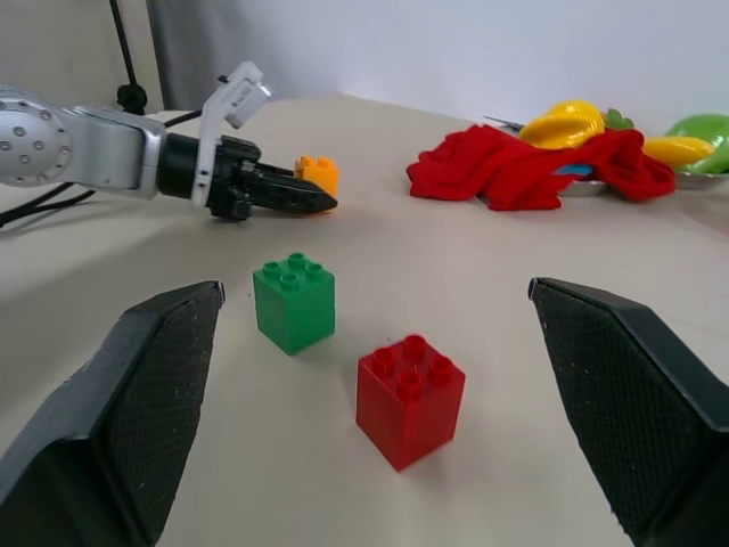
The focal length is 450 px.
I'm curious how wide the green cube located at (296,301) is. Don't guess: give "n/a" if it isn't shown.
4.4 centimetres
